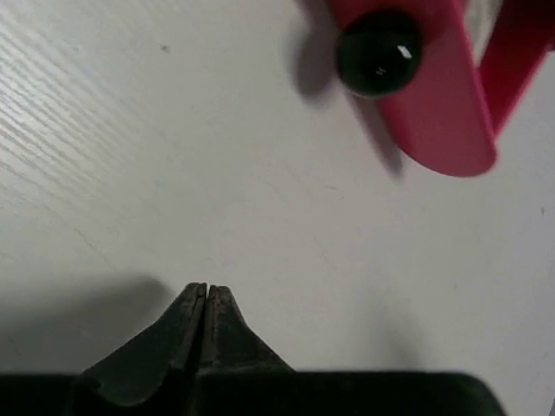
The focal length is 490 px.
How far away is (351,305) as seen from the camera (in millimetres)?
251

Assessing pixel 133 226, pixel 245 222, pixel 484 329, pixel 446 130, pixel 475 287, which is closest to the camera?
pixel 133 226

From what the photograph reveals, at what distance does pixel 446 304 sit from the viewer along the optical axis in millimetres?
347

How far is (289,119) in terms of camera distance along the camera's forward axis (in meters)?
0.193

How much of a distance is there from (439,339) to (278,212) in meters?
0.209

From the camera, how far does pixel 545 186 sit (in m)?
0.478

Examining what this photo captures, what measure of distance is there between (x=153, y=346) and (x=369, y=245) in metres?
0.177

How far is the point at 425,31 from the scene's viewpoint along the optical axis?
0.184 m

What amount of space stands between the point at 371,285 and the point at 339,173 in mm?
72

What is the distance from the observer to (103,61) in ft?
0.430

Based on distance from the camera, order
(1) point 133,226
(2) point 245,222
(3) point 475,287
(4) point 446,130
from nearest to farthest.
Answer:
(1) point 133,226 < (2) point 245,222 < (4) point 446,130 < (3) point 475,287

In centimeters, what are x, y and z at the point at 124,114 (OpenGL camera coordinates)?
(-4.4, 2.7, -13.8)

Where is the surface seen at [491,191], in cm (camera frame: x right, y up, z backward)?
(15.4, 1.1, -37.4)

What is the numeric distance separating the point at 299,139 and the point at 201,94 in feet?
0.173

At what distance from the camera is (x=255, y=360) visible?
0.283 feet

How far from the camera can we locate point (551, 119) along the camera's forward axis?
1.497 ft

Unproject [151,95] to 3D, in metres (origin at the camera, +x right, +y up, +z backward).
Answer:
(-0.037, 0.033, -0.144)

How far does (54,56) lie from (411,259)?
0.751ft

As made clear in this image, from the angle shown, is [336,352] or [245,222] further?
[336,352]

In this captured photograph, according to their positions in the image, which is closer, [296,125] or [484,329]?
[296,125]

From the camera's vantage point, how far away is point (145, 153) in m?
0.145

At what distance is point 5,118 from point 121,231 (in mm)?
45

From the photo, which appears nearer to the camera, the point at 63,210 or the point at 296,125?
the point at 63,210
